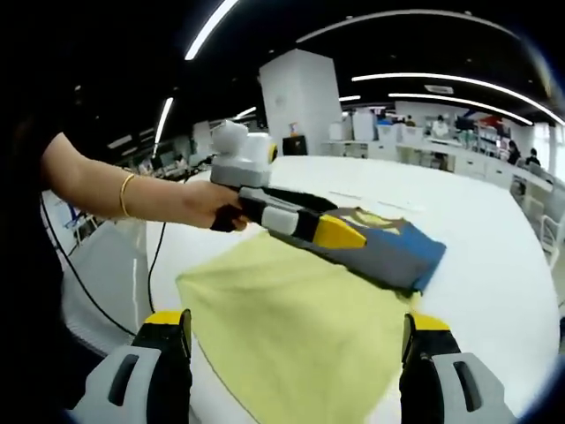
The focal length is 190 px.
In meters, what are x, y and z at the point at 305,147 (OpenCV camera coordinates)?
(0.213, -1.239, 2.747)

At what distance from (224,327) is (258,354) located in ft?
0.21

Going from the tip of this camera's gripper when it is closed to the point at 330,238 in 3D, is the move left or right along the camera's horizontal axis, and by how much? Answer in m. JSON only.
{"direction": "right", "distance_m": 0.023}

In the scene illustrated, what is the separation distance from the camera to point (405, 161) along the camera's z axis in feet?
7.25

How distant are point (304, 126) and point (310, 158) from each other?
71.96 inches

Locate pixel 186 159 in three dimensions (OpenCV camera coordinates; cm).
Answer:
(-288.8, -182.8, 430.8)

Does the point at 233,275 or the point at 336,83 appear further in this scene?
the point at 336,83

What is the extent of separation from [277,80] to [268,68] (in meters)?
0.42

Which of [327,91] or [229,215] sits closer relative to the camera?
[229,215]

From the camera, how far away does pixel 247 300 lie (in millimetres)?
248

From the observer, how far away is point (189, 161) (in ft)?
14.29

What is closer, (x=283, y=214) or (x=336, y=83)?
(x=283, y=214)

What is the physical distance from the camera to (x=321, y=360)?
0.16 metres

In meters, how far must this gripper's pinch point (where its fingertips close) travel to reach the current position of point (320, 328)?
0.09

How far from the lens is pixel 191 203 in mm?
194

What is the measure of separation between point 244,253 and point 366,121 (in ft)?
8.16

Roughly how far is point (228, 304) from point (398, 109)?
601.3 centimetres

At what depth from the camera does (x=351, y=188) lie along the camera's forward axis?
59.8cm

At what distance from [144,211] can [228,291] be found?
173mm

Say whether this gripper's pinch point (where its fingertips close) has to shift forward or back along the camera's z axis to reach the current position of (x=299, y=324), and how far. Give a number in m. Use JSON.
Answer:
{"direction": "forward", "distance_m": 0.074}

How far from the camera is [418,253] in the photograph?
0.26m

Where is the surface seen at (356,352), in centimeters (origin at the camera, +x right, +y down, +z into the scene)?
(6.7, 13.2, 15.5)

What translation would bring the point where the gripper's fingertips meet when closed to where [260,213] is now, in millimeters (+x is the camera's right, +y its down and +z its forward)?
(-40, -67, 40)

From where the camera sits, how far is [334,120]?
3022mm

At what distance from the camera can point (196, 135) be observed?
427.2 centimetres

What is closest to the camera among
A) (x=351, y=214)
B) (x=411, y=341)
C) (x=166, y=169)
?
(x=411, y=341)

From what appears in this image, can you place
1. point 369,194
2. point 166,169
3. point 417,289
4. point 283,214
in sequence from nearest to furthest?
point 283,214 < point 417,289 < point 369,194 < point 166,169
